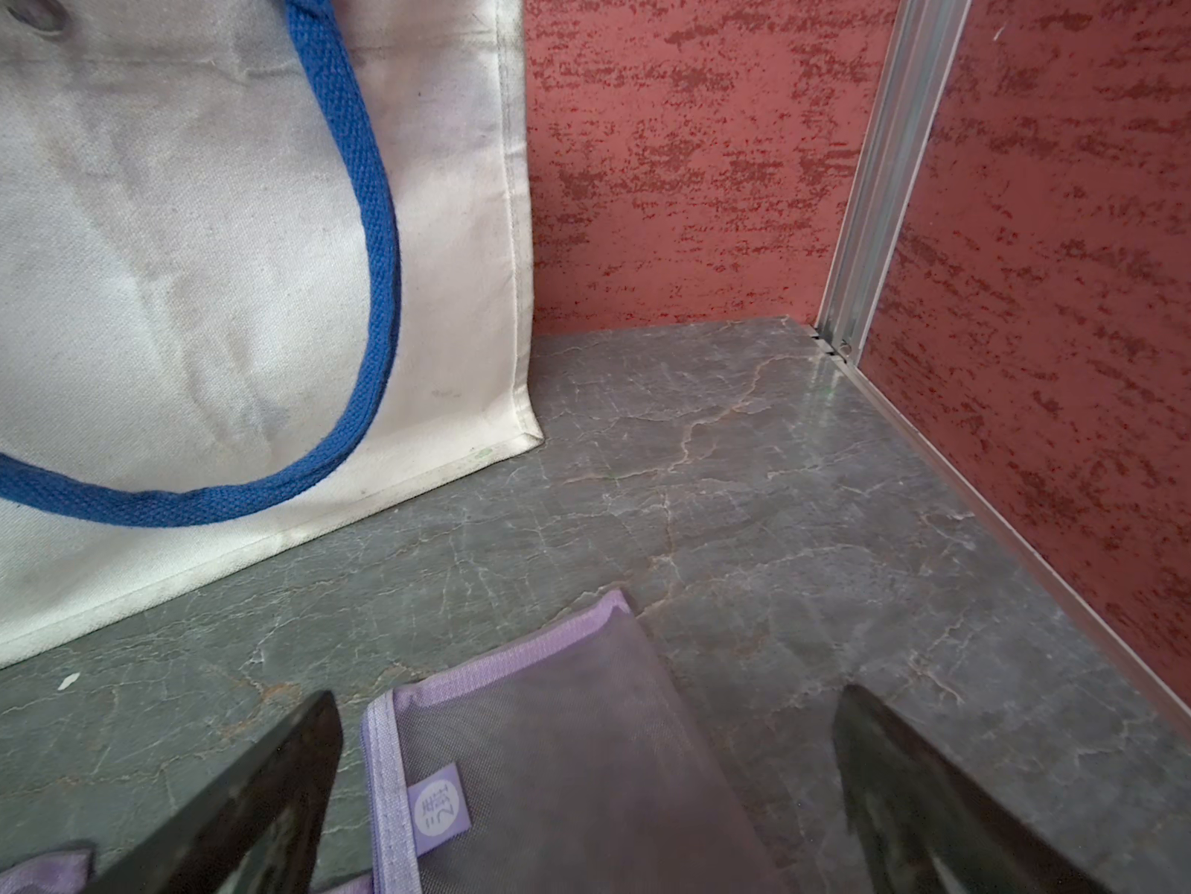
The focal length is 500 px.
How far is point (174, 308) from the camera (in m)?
0.186
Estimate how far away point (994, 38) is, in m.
0.319
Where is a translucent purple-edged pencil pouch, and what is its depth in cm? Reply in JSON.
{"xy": [544, 771], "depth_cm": 18.5}
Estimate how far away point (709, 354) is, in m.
0.416
